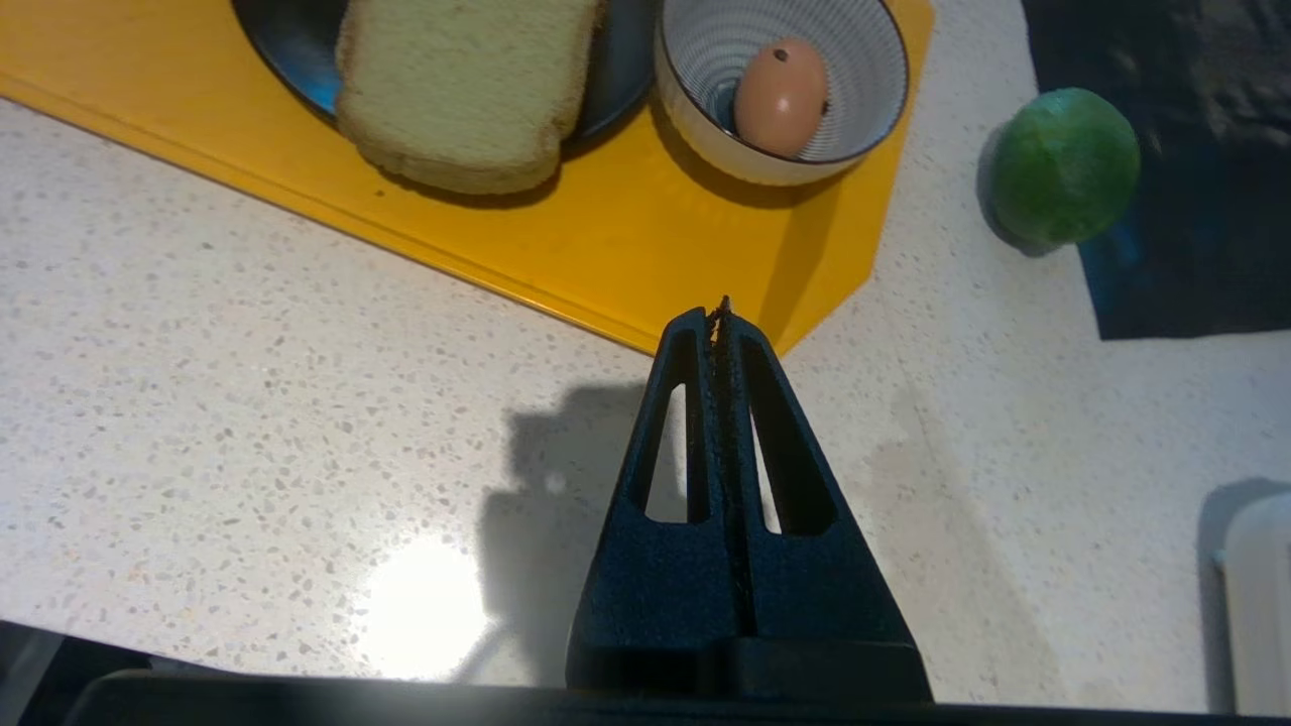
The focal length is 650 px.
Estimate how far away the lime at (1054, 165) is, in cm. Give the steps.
True span ≈ 7.1 cm
Edges: (1013, 117), (1108, 228)
Span in pixels = sqrt((1108 - 1013)^2 + (228 - 117)^2) = 146 px
Depth = focal length * true span / span in pixels = 650 * 7.1 / 146 = 31.6 cm
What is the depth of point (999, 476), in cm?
31.6
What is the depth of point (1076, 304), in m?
0.350
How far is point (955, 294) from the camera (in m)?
0.338
